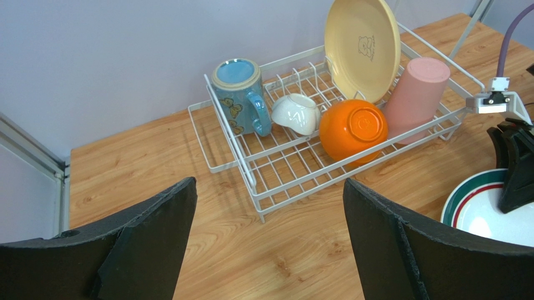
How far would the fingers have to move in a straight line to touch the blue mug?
32.4 centimetres
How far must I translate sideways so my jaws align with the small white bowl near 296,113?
4.3 centimetres to the right
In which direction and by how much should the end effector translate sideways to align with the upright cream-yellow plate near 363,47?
16.7 centimetres to the right
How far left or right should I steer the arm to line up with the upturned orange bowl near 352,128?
12.5 centimetres to the right
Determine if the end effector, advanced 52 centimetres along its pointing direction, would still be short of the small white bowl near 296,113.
No
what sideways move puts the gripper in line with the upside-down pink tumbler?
21.7 centimetres to the right
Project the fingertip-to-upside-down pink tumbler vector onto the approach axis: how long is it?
24.9 centimetres
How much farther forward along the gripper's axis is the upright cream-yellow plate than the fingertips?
38.3 centimetres
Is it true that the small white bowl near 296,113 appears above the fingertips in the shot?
Yes
